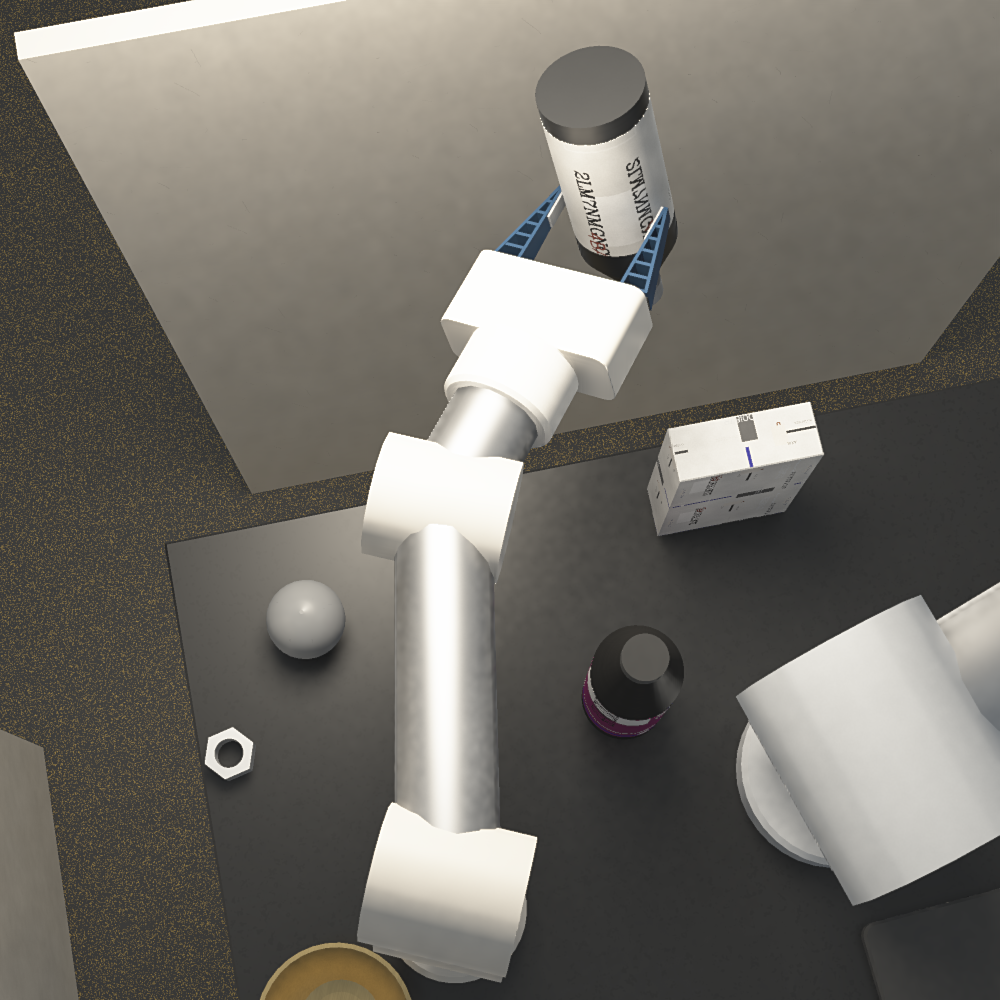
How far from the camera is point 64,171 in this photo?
234.4 centimetres

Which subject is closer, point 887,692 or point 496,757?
point 887,692

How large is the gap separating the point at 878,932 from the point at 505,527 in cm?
44.5

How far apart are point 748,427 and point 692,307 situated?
75.9cm

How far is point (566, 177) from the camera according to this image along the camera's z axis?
3.528 feet

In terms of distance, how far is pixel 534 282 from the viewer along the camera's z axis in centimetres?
107.2

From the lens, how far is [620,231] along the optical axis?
3.615 feet

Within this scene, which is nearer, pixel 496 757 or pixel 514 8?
pixel 496 757

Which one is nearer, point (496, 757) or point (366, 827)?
point (496, 757)

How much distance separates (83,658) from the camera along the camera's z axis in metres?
2.180

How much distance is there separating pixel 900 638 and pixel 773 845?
1.529 ft

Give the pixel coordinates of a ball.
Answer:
(305, 619)

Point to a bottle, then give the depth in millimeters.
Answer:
(606, 154), 1043 millimeters

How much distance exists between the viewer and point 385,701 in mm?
1255

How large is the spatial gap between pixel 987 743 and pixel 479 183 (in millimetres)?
807

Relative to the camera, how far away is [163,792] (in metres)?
2.139

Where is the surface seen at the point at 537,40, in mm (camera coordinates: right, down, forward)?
(27, -332, 1246)

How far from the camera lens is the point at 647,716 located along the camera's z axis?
1.124 metres

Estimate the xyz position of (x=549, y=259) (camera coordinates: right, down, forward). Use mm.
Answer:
(48, -231, 1660)
